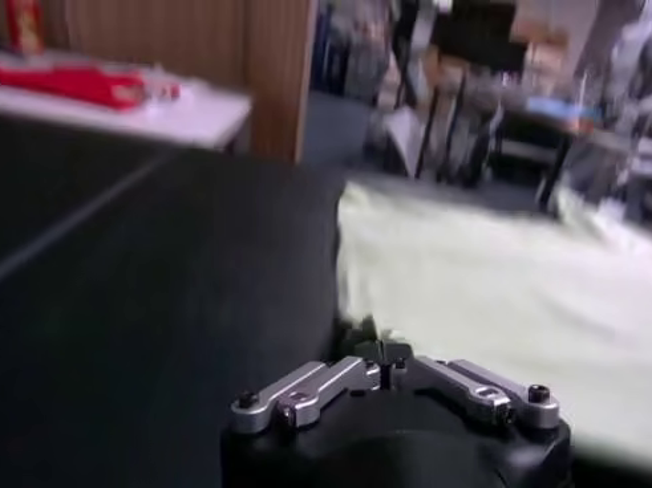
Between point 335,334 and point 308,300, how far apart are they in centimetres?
4.7

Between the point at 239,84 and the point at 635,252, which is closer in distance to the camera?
the point at 635,252

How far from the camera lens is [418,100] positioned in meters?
3.780

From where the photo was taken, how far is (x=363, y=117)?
16.961 ft

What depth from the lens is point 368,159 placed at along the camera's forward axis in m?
3.633

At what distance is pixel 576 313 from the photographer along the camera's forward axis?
407 mm

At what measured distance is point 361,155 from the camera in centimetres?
371.8

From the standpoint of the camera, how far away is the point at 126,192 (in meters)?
0.495

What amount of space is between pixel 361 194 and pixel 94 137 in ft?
1.263

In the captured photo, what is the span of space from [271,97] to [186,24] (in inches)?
14.71

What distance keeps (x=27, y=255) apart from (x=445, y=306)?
1.135 feet

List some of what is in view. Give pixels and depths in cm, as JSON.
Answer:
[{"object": "T-shirt", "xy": [535, 318], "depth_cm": 38.9}]

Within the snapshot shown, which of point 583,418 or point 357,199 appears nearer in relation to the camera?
point 583,418

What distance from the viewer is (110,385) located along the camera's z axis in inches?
10.16

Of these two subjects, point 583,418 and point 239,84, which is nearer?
point 583,418

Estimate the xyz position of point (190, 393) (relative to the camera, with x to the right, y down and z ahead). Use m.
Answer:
(-0.078, 0.087, 0.260)

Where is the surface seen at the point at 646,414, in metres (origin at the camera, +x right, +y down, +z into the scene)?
(0.232, 0.123, 0.294)

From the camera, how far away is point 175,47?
1354 mm
